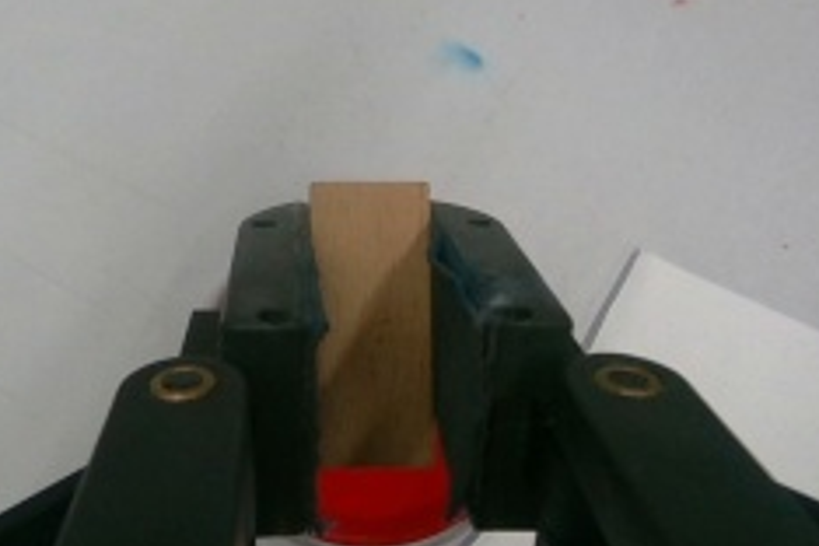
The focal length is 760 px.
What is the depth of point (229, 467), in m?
0.065
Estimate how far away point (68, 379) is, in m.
0.189
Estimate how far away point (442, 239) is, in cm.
10.0
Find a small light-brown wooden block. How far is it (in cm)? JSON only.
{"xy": [369, 218], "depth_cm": 10.0}
